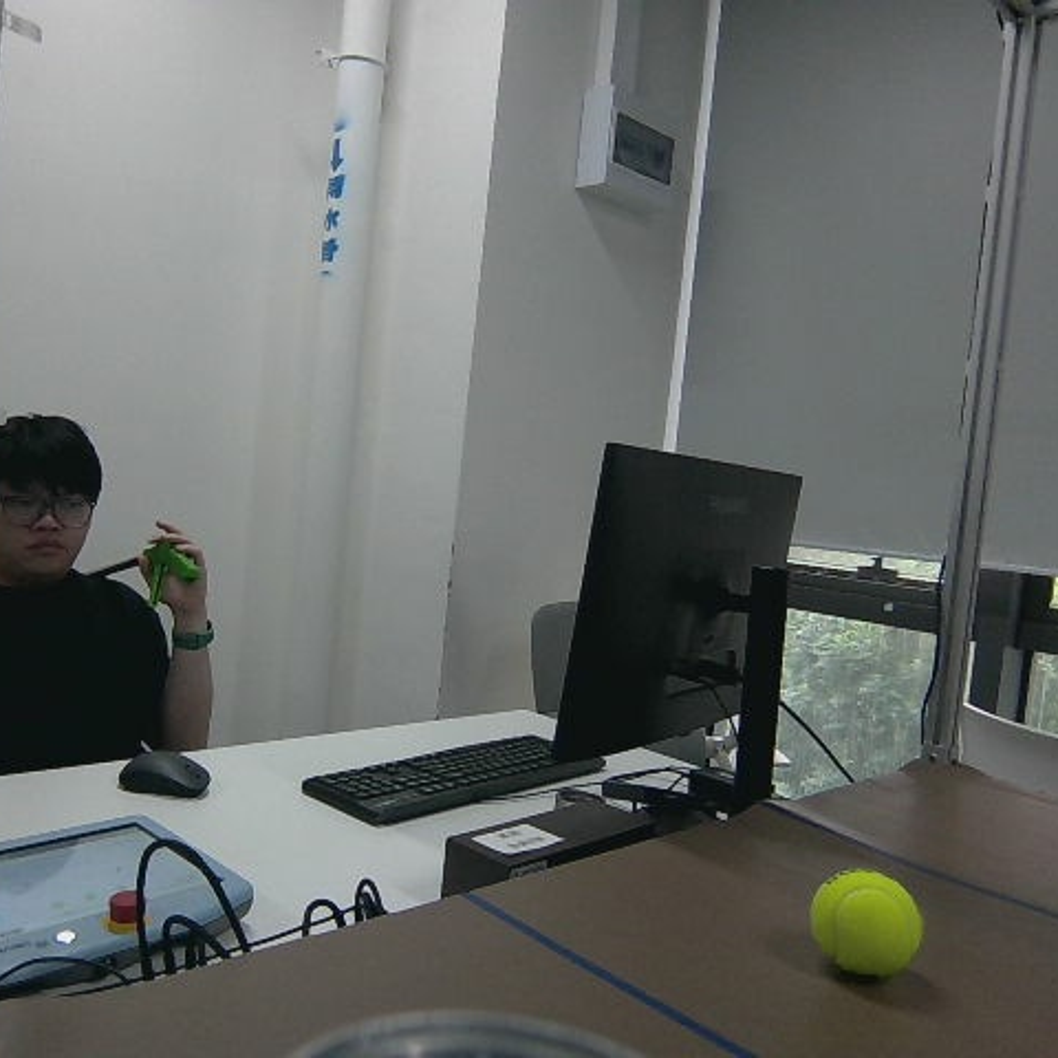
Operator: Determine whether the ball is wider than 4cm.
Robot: yes
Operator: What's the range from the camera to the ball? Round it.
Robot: 66cm
